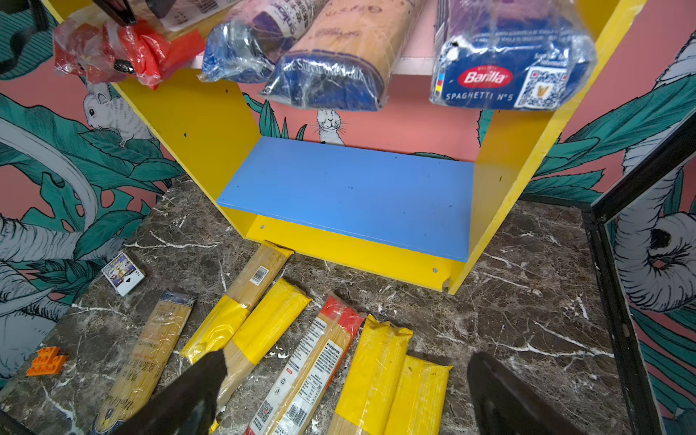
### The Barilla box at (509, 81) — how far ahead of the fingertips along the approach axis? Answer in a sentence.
The Barilla box at (509, 81) is 0.084 m ahead.

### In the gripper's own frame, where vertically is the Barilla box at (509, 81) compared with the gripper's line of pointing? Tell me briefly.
Approximately 0.093 m up.

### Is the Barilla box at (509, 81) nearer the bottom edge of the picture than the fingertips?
No.

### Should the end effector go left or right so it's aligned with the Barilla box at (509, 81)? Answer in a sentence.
For the Barilla box at (509, 81), it's right.

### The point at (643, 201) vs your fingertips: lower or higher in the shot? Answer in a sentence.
In the shot, the point at (643, 201) appears higher than the fingertips.

